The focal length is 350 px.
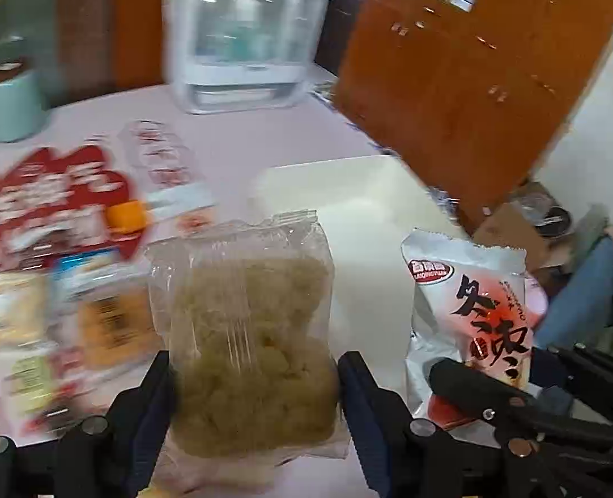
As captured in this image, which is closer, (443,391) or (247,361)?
(247,361)

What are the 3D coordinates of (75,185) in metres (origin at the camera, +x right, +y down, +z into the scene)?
(-0.325, -0.097, 0.412)

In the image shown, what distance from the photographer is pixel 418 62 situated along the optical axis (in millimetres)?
1704

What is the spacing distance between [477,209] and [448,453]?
1.93 meters

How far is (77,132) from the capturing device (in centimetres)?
48.5

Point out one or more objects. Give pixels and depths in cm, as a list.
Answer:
- Dongzao bag (477, 318): 14.6 cm
- white appliance (244, 35): 53.0 cm
- teal canister (12, 106): 38.4 cm

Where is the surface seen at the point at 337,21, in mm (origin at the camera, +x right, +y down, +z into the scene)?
(342, -1950, 2531)

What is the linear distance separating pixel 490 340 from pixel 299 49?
24.08 inches

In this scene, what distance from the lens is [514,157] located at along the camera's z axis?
4.883ft

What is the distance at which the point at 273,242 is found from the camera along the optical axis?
11.2 centimetres

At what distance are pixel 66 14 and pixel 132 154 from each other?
1.151 feet

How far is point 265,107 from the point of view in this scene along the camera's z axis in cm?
66.0

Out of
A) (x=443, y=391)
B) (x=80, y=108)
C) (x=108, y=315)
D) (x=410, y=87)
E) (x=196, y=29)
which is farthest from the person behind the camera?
(x=410, y=87)

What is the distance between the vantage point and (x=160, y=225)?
413mm

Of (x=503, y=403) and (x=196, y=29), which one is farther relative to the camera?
(x=196, y=29)

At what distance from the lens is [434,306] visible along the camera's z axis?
15.0 cm

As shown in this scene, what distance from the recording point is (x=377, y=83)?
1978mm

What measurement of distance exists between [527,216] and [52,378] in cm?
189.3
